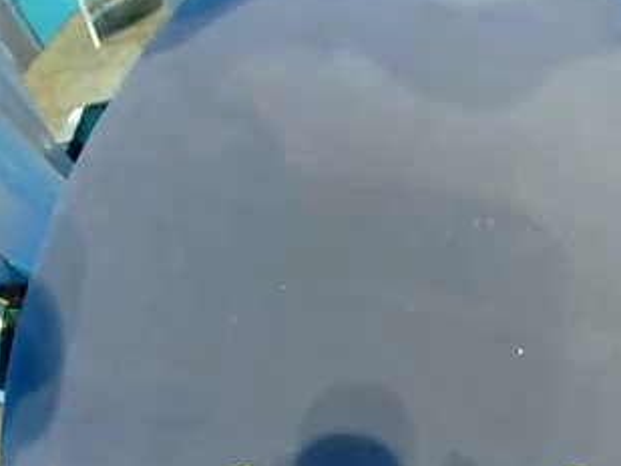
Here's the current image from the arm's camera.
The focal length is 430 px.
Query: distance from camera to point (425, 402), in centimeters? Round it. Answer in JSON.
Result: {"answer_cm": 24}
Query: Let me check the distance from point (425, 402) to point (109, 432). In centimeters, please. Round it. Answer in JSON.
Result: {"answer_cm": 22}
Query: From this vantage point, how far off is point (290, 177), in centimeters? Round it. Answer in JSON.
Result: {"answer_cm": 32}
